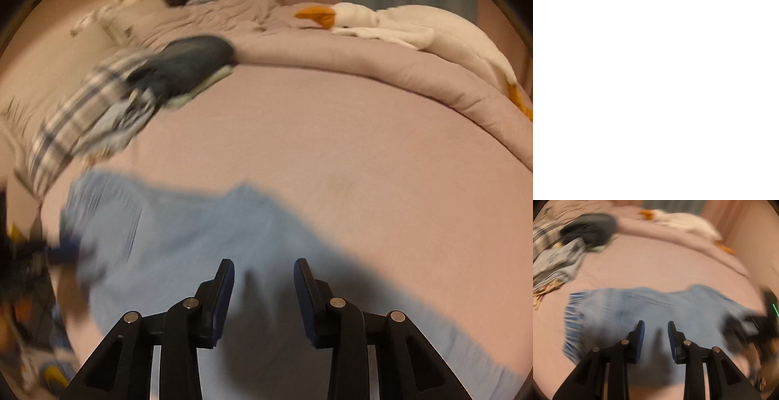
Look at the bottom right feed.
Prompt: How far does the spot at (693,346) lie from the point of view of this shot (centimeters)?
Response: ~6.6 centimeters

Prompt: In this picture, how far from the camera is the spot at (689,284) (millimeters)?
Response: ~239 millimeters

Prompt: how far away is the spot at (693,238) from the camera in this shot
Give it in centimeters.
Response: ~39.7 centimeters

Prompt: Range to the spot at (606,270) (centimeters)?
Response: ~18.4 centimeters

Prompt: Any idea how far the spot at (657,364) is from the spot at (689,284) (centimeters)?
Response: ~19.7 centimeters

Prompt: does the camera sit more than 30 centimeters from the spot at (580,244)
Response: nope

